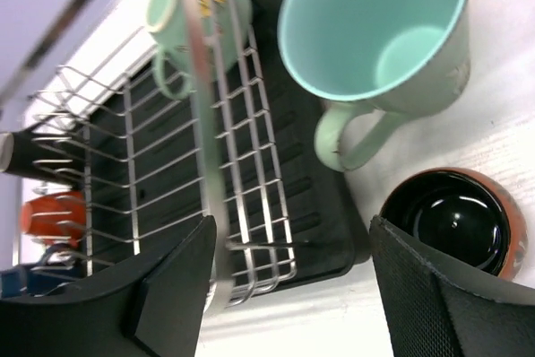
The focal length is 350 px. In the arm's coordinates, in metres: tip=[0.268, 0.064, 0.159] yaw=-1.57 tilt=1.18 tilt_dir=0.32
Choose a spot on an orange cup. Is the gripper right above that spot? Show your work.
Orange cup: at (56, 215)
Spot straight below the gripper: (409, 227)
Error right in the image ≈ -0.387 m
Error up in the image ≈ 0.020 m
Image right, in the arm's axes = (cos(yaw), sin(yaw)) = (cos(-1.57), sin(-1.57)) = (0.001, -1.000)
Image up, in the arm's axes = (-sin(yaw), cos(yaw)) = (1.000, 0.001)
Move = error right × image right + error up × image up = -0.387 × (0.001, -1.000) + 0.020 × (1.000, 0.001) = (0.020, 0.387) m
Target = tip + move = (0.268, 0.064) + (0.020, 0.387) = (0.288, 0.451) m
Length of the move = √(0.020² + 0.387²) = 0.388 m
Lined up (within 0.02 m)? 0.388 ≥ 0.02, so no
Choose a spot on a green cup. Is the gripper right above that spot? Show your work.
Green cup: at (373, 22)
Spot straight below the gripper: (409, 227)
Error right in the image ≈ 0.003 m
Error up in the image ≈ 0.138 m
Image right, in the arm's axes = (cos(yaw), sin(yaw)) = (cos(-1.57), sin(-1.57)) = (0.001, -1.000)
Image up, in the arm's axes = (-sin(yaw), cos(yaw)) = (1.000, 0.001)
Move = error right × image right + error up × image up = 0.003 × (0.001, -1.000) + 0.138 × (1.000, 0.001) = (0.138, -0.003) m
Target = tip + move = (0.268, 0.064) + (0.138, -0.003) = (0.406, 0.061) m
Length of the move = √(0.138² + (-0.003)²) = 0.138 m
Lined up (within 0.02 m)? 0.138 ≥ 0.02, so no
